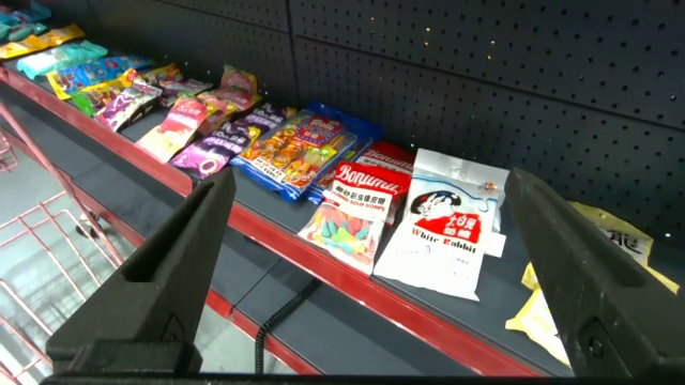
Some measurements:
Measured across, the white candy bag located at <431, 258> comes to 13.0 cm.
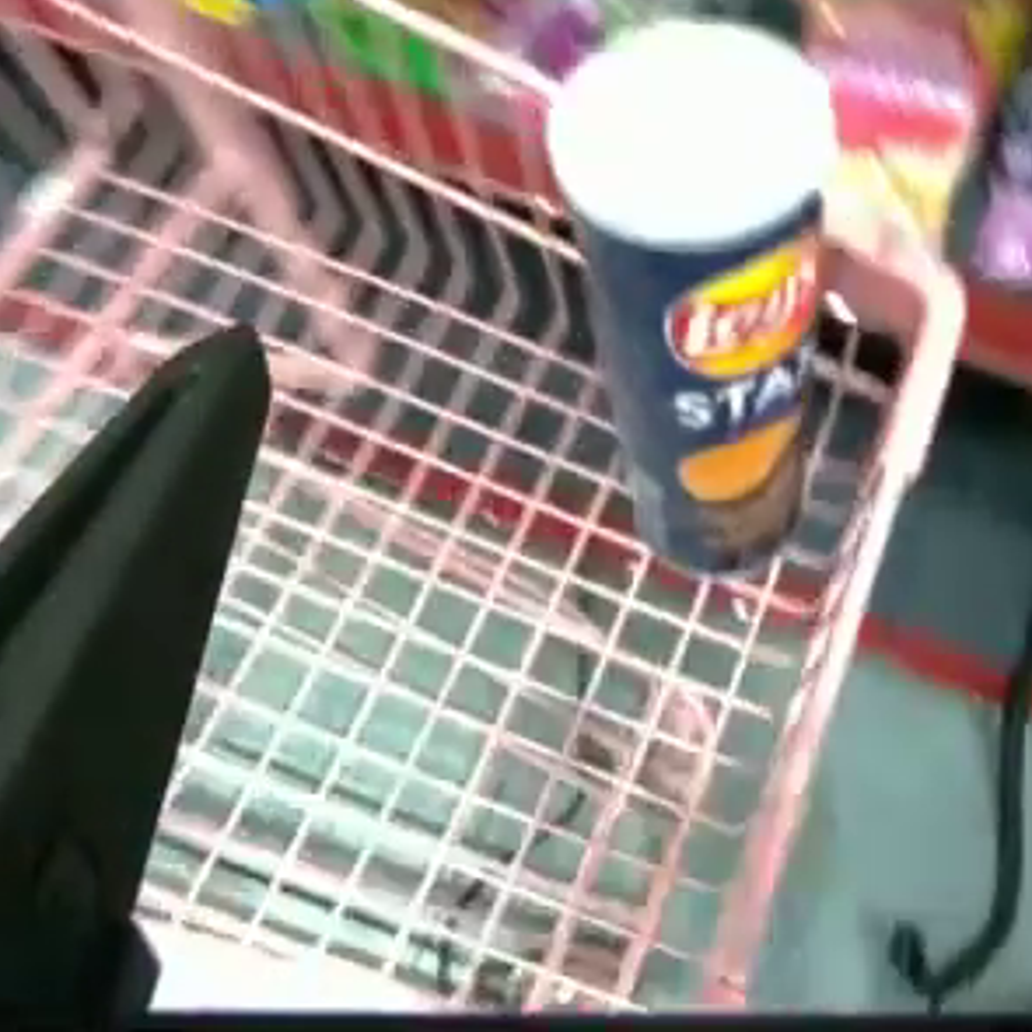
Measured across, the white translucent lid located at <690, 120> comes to 7.2 cm.
